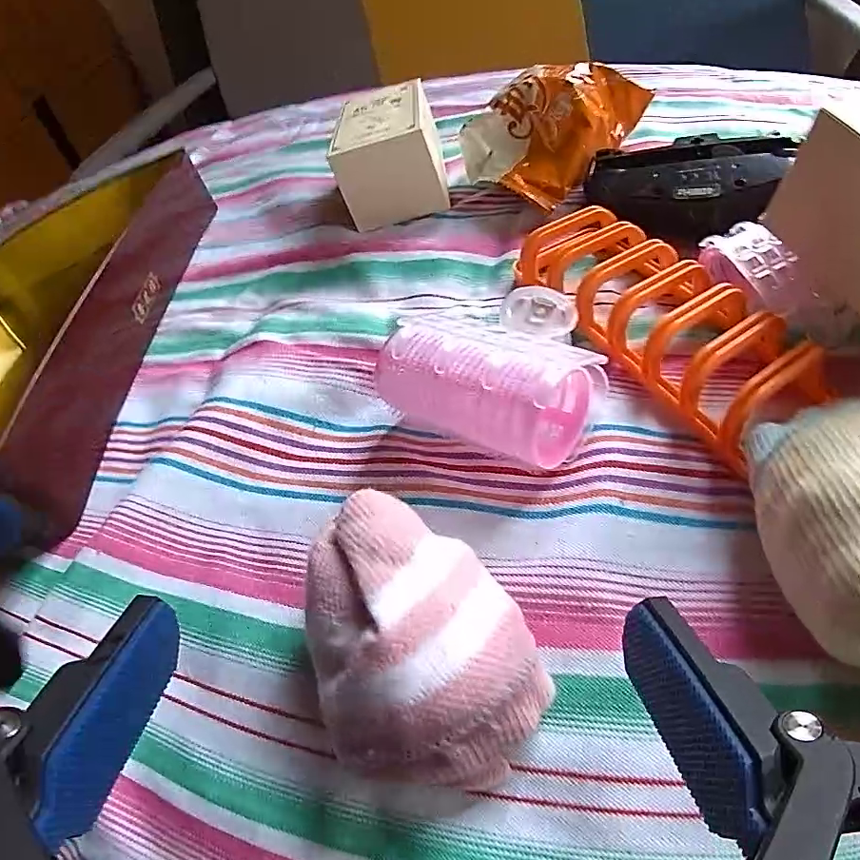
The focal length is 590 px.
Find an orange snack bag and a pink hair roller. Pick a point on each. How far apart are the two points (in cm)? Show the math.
Orange snack bag: pixel (543, 127), depth ~ 26.0 cm
Pink hair roller: pixel (485, 394), depth ~ 16.2 cm
Offset across the image ~ 15.2 cm
Depth offset = 26.0 - 16.2 = 9.8 cm
Total distance = sqrt(offset across the image**2 + depth offset**2) = sqrt(15.2**2 + 9.8**2) = 18.1 cm
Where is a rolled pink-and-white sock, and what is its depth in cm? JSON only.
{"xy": [421, 651], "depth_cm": 10.8}
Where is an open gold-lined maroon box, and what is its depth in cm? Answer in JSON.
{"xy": [22, 356], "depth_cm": 45.4}
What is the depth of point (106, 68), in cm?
124.6
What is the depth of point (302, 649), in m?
0.157
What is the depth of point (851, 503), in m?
0.099
